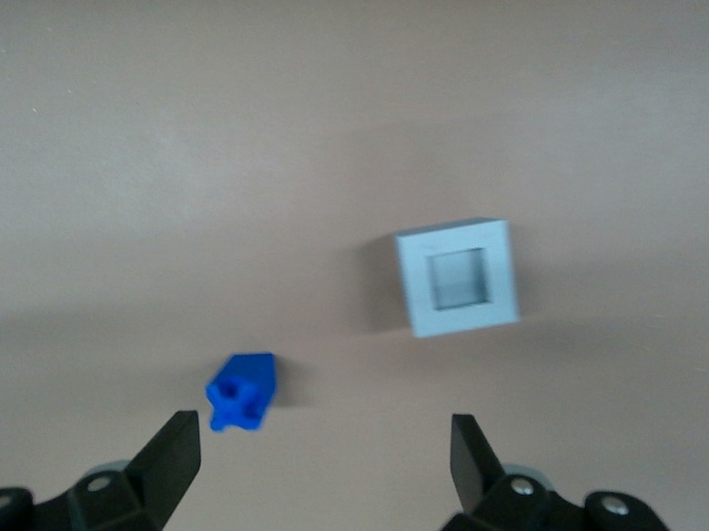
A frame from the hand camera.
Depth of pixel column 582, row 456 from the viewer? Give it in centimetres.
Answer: 47.0 centimetres.
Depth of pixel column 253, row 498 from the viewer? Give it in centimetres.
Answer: 47.6 centimetres.
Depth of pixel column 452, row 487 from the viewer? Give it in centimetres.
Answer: 47.5 centimetres.
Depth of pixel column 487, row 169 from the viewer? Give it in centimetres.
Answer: 42.8 centimetres.
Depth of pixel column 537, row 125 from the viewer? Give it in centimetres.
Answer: 42.2 centimetres.
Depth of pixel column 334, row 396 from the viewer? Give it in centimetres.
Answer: 46.0 centimetres.
